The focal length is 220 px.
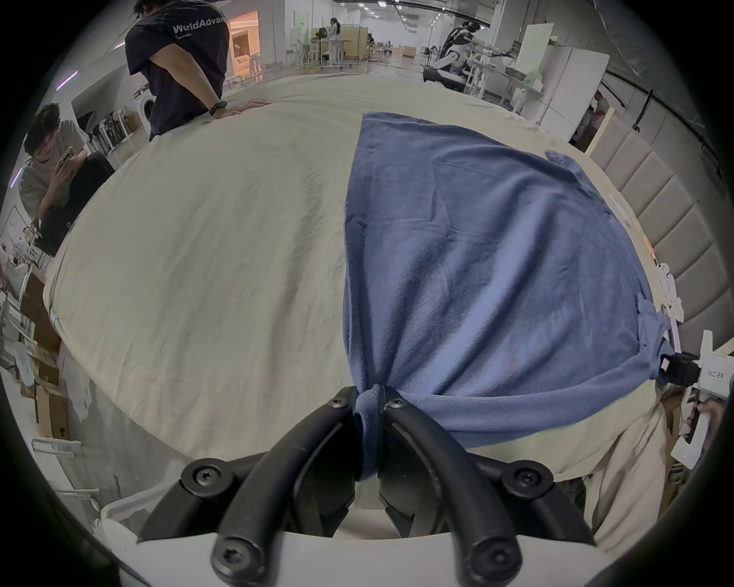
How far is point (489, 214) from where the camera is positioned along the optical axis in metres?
0.20

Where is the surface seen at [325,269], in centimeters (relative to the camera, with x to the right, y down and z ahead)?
(-3.1, -1.9, 16.0)

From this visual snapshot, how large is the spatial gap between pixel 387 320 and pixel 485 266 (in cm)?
10.0

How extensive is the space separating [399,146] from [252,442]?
348 millimetres

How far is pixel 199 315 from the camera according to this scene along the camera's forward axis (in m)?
0.14

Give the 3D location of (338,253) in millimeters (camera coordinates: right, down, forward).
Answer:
(-23, -32, 166)

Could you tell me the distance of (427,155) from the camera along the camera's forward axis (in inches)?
9.65

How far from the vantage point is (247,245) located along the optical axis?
0.17 m

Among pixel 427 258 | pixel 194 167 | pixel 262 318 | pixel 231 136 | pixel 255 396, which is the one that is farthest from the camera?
pixel 231 136

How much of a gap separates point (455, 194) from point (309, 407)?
9.51 inches

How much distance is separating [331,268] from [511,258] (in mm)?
158

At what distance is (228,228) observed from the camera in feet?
0.57

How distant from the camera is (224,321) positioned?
0.449 ft

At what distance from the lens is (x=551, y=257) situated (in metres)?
0.17

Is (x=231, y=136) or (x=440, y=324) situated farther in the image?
(x=231, y=136)

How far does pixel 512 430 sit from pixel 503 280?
11.6 centimetres

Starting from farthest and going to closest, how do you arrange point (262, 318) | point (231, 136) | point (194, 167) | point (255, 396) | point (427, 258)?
point (231, 136) → point (194, 167) → point (427, 258) → point (262, 318) → point (255, 396)

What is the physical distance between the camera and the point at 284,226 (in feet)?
0.58

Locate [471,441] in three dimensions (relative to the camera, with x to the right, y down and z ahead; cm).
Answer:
(6.9, 9.7, 11.2)

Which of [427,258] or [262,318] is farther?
[427,258]

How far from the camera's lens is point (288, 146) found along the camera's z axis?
0.788ft

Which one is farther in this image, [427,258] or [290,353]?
[427,258]

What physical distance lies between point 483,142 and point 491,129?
16.8 cm
